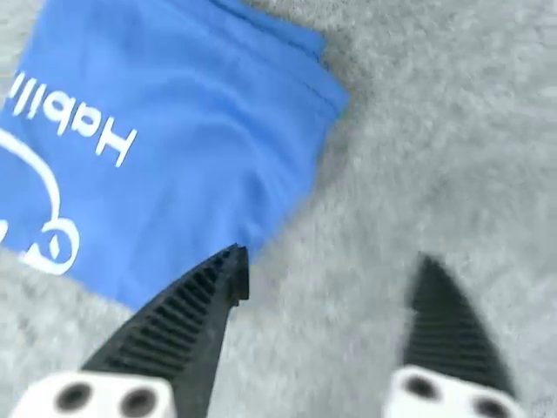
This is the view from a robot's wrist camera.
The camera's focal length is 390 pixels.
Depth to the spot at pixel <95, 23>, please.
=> Roughly 20.0 cm.
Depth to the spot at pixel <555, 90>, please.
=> Roughly 20.2 cm.
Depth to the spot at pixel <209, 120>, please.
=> Roughly 20.3 cm.
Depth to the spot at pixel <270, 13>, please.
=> Roughly 20.7 cm.
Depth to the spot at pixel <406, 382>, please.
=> Roughly 7.6 cm.
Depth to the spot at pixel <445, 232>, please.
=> Roughly 22.2 cm.
